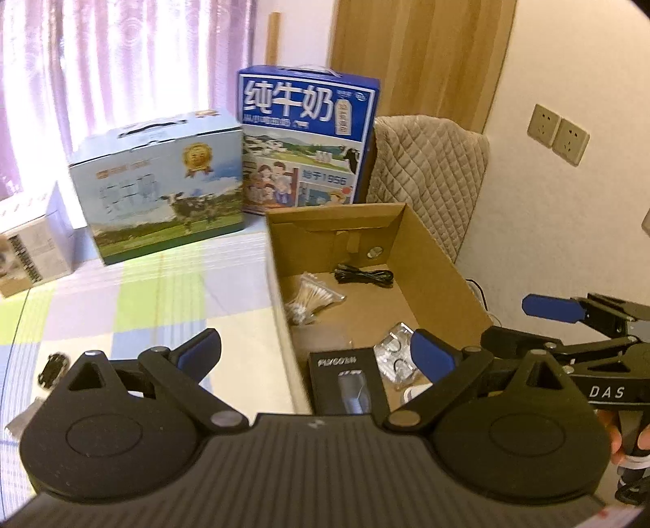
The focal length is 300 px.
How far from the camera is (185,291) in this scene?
0.43 meters

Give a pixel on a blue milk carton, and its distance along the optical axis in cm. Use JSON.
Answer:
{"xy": [309, 138], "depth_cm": 46.2}

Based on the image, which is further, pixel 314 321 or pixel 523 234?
pixel 523 234

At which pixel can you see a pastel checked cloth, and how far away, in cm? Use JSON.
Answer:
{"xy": [163, 308], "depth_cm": 40.5}

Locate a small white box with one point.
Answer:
[35,244]

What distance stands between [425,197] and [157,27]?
1.21 metres

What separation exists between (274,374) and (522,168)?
2.490 feet

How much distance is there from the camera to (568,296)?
564 millimetres

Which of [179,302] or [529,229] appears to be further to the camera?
[529,229]

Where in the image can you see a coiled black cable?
[366, 278]

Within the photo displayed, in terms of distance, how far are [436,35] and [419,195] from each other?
0.39 m

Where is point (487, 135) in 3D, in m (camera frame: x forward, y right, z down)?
(0.717, 0.488, -0.353)

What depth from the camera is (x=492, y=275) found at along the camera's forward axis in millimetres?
806

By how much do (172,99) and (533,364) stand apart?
1418mm

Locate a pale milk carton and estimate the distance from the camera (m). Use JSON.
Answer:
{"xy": [159, 187], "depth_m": 0.408}

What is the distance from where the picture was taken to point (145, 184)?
1.286 ft

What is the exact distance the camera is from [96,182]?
34.5 centimetres

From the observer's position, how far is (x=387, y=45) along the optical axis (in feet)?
1.58

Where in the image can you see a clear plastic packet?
(395, 355)

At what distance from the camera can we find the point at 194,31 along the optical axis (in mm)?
897

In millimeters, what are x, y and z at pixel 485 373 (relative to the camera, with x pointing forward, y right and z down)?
(78, 52, 35)

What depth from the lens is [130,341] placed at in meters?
0.35

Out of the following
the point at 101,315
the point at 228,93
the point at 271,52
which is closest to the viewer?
the point at 101,315
